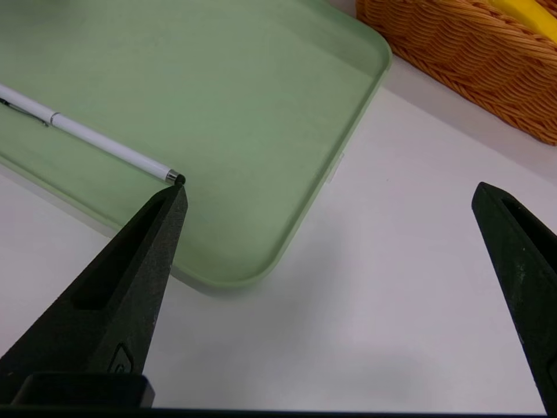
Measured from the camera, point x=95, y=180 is 9.4 inches away.
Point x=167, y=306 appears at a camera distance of 8.5 inches.
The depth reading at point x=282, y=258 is 9.5 inches.
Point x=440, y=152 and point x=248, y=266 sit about 7.3 inches from each other.
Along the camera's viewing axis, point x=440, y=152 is 11.9 inches out.
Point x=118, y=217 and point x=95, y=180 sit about 1.2 inches from each other.
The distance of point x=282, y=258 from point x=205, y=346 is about 2.7 inches.
